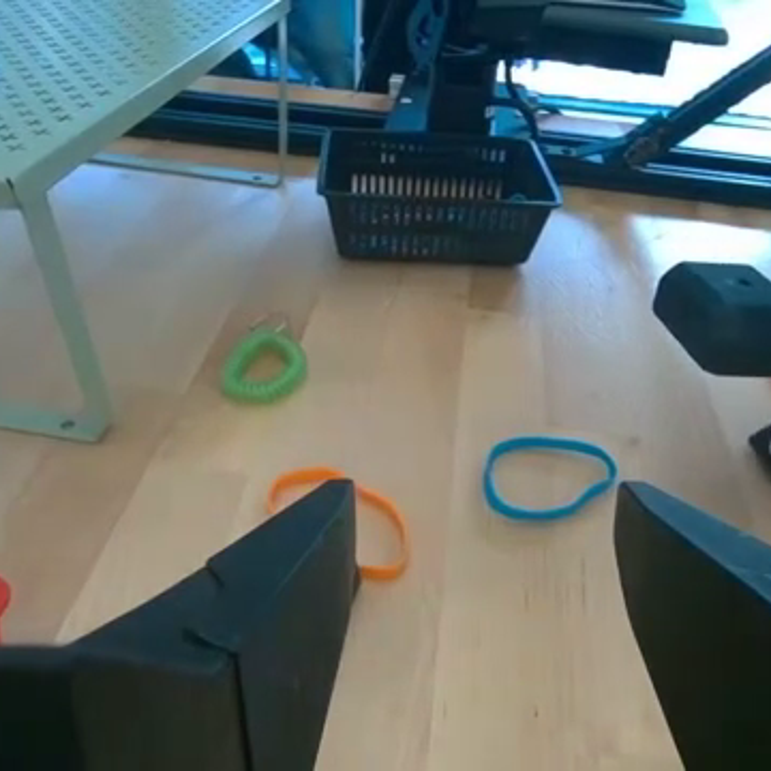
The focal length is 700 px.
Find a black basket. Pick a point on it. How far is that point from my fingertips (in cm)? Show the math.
Where the fingertips would meet: pixel (484, 513), depth ≈ 11.0 cm
Black basket: pixel (416, 174), depth ≈ 52.9 cm
Forward = object depth - fingertip depth = 52.9 - 11.0 = 41.9 cm
Right of the fingertips ≈ -1.2 cm
Down from the fingertips ≈ -18.5 cm
Straight-line distance = √(forward² + right² + down²) = √(41.9² + (-1.2)² + (-18.5)²) = 45.8 cm
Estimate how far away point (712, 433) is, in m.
0.37
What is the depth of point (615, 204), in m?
0.57
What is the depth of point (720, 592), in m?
0.07
